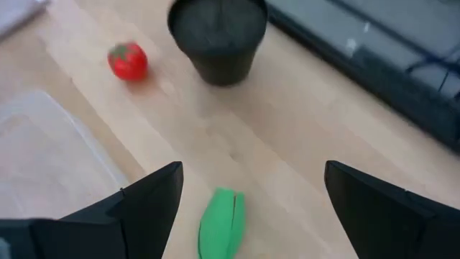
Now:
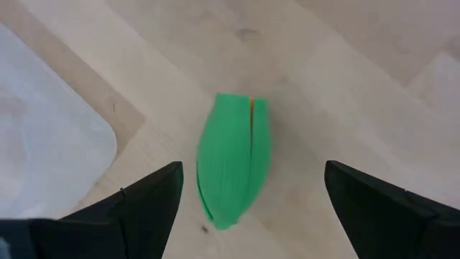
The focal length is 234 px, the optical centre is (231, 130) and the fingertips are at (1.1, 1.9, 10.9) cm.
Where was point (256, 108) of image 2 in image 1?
[238, 197]
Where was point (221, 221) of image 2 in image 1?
out of view
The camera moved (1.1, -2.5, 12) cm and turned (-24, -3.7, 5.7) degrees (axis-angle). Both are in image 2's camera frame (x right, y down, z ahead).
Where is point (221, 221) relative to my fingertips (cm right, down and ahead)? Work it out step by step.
In image 1: out of view, so can't triangulate
Estimated depth ≈ 14.2 cm
Right of the camera = (x - centre x) · depth / focal length = (221 - 231) · 14.2 / 234 = -0.6 cm
Down from the camera = (y - centre y) · depth / focal length = (221 - 130) · 14.2 / 234 = 5.5 cm
From the fingertips = (right, down, depth) - fingertips = (-0.6, 5.5, 14.2) - (1.1, 1.9, 10.9) = (-1.7, 3.6, 3.3) cm
If I closed now, would that point be between the fingertips? no
